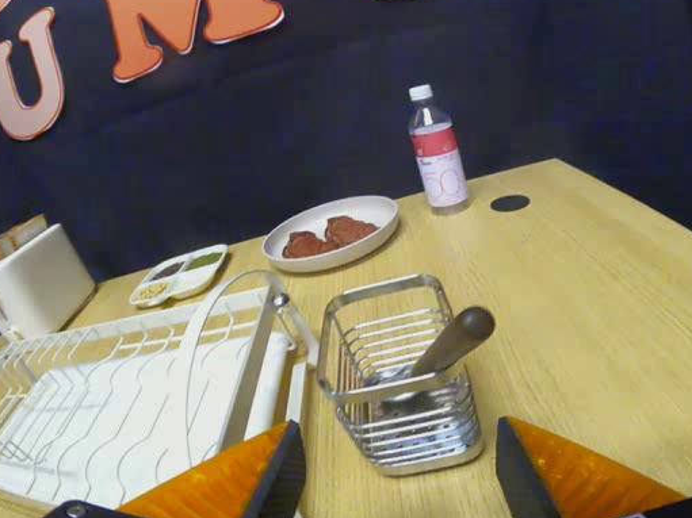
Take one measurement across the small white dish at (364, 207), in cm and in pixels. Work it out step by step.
Physical span ≈ 20.7 cm
Edge pixels: (263, 252), (397, 218)
Span in the image = √((397 − 263)² + (252 − 218)²) = 138 px
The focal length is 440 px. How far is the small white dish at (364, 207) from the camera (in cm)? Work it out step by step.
Depth = focal length × physical span ÷ span in the image = 440 × 20.7 ÷ 138 = 66.0 cm
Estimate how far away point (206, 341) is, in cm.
45.3
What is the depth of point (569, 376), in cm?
28.1
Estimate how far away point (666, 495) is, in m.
0.08
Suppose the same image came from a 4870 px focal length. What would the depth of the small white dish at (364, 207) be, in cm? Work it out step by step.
Depth = focal length × physical span ÷ span in the image = 4870 × 20.7 ÷ 138 = 730.5 cm
